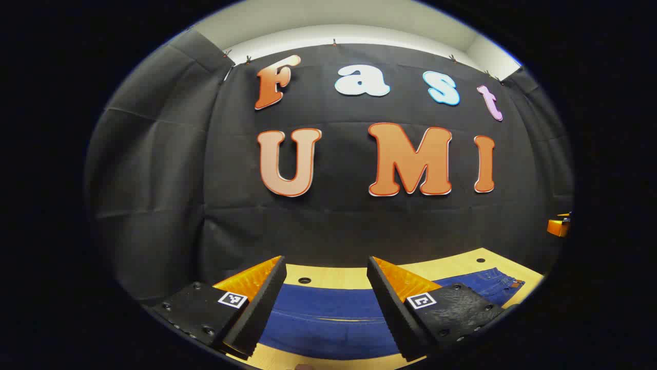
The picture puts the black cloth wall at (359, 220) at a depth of 61.4 cm.
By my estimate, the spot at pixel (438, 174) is 51.7 cm from the camera.
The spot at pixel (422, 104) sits 49.5 cm from the camera.
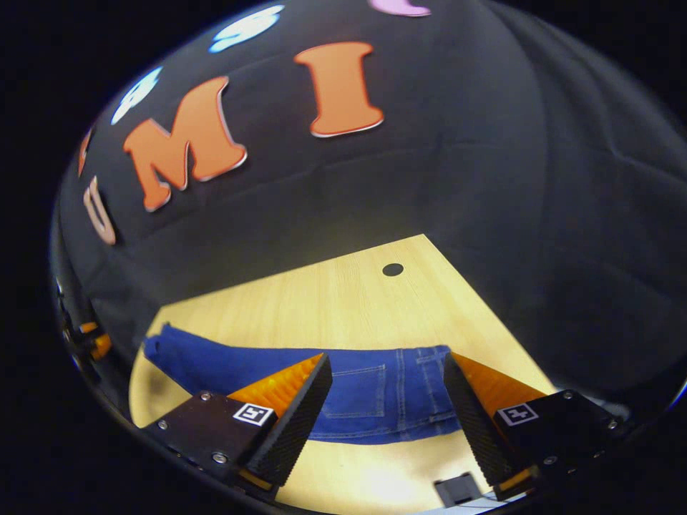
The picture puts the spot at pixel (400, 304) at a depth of 39.9 cm.
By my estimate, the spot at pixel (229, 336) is 45.9 cm from the camera.
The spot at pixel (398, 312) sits 38.4 cm from the camera.
